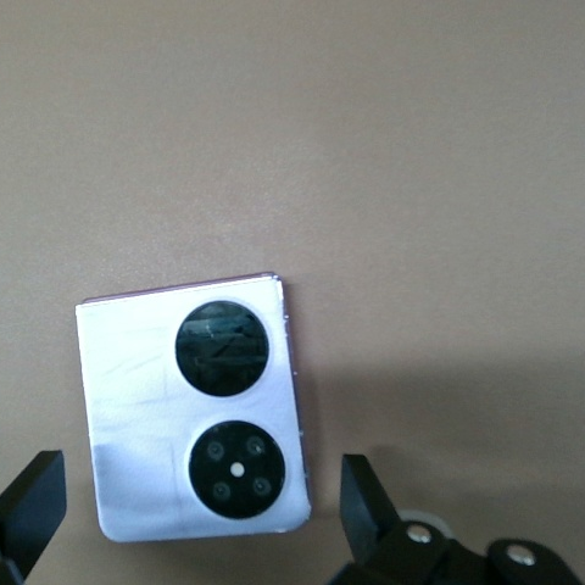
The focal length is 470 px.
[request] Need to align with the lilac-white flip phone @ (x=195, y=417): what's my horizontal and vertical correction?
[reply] Correction is 0.2 in left and 0.7 in up.
